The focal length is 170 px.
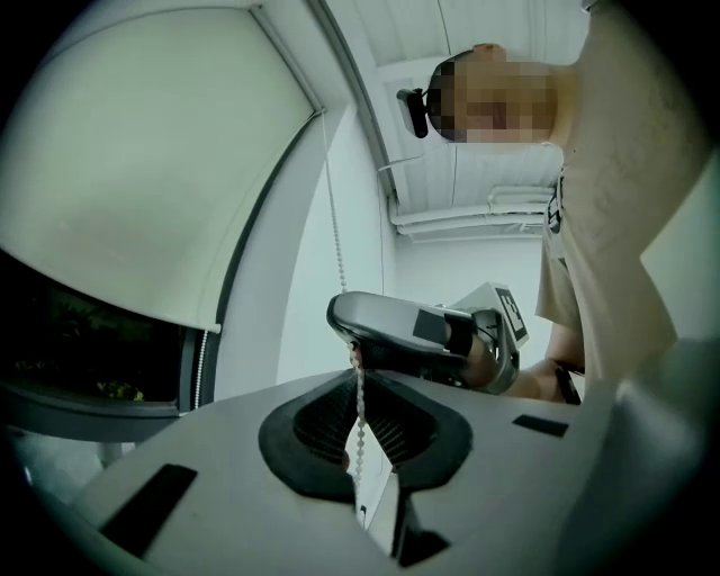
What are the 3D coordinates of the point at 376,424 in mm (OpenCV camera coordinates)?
(9, 85, 88)

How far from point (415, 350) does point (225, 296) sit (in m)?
0.488

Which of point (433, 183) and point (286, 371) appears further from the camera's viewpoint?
point (433, 183)

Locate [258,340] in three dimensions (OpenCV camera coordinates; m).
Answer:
(-0.211, 0.109, 0.310)

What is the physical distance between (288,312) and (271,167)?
23.02 inches

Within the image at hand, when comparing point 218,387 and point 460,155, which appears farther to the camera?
point 460,155

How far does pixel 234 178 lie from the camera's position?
0.398 m

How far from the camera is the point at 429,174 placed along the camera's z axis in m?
1.492

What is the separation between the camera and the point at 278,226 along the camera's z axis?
1.365 ft

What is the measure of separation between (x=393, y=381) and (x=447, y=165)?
1.946 m

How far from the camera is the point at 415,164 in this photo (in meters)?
1.405

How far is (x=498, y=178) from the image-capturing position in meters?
1.316

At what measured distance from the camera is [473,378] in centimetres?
11.4

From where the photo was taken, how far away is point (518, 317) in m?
0.129

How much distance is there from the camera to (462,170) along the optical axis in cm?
135.8

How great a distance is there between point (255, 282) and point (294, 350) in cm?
19.2

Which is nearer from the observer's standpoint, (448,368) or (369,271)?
(448,368)

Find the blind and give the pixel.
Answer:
(136,159)
